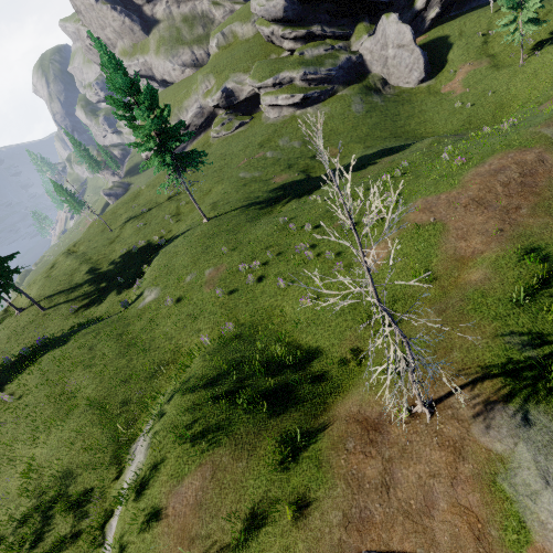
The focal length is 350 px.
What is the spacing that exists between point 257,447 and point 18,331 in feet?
103

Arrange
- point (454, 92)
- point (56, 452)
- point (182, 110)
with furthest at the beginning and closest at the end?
point (182, 110)
point (454, 92)
point (56, 452)

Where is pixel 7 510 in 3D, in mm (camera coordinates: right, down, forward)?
(-11569, 10061, 17030)

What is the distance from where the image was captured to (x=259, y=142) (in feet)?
145

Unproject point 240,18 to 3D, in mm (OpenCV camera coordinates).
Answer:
(-5829, -42316, 55812)

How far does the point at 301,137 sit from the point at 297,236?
931 inches

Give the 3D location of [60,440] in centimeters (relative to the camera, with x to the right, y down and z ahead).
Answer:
(-1031, 783, 1849)

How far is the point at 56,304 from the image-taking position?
35.3 metres

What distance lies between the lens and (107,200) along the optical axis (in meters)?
76.5

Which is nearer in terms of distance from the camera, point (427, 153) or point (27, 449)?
point (27, 449)

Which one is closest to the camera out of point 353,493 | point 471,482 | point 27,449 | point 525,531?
point 525,531

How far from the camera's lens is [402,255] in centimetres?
1656

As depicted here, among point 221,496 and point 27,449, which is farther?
point 27,449

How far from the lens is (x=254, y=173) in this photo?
1520 inches

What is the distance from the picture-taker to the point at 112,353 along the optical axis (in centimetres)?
2224

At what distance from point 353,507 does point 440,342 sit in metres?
5.72

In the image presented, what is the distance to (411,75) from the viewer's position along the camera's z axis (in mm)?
43167

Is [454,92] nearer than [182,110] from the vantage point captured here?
Yes

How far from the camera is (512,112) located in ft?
100

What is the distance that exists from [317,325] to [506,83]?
3655 cm

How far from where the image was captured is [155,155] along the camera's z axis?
27.8 metres

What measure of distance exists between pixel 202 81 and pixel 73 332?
145 ft

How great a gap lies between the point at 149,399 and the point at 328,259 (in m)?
11.5
